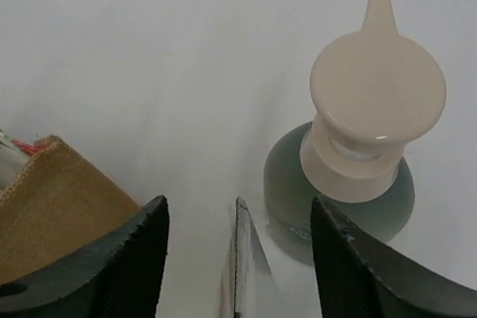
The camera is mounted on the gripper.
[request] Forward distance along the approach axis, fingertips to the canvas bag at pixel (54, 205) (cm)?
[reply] 4.2
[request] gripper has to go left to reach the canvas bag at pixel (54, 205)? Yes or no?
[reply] Yes
